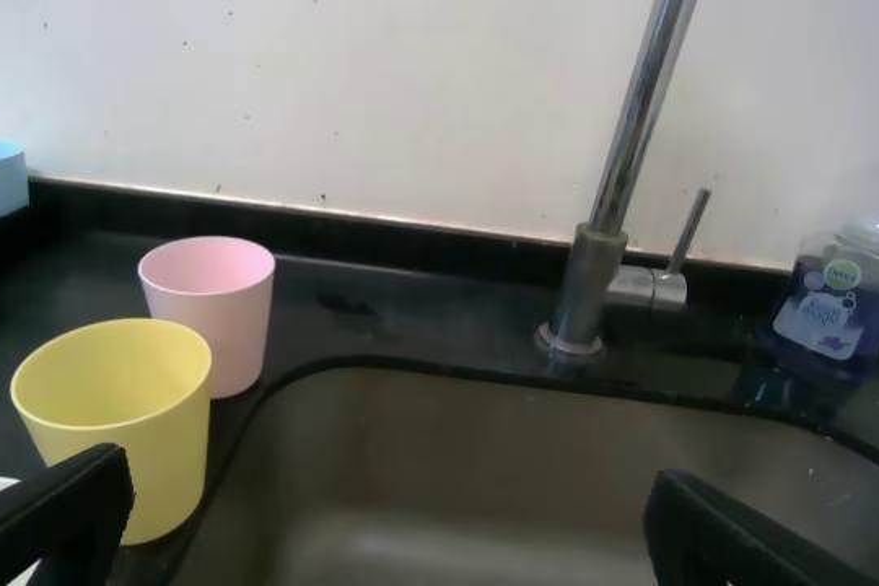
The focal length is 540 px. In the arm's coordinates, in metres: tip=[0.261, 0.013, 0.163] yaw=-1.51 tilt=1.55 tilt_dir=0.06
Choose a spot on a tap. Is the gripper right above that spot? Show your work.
Tap: pixel (611, 212)
Spot straight below the gripper: below the picture
Error right in the picture ≈ 0.153 m
Error up in the picture ≈ 0.292 m
Picture right, in the arm's axes = (cos(yaw), sin(yaw)) = (cos(-1.51), sin(-1.51)) = (0.061, -0.998)
Picture up, in the arm's axes = (-sin(yaw), cos(yaw)) = (0.998, 0.061)
Move = error right × picture right + error up × picture up = 0.153 × (0.061, -0.998) + 0.292 × (0.998, 0.061) = (0.301, -0.135) m
Target = tip + move = (0.261, 0.013) + (0.301, -0.135) = (0.562, -0.122) m
Length of the move = √(0.301² + (-0.135)²) = 0.330 m
Lined up (within 0.02 m)? 0.330 ≥ 0.02, so no
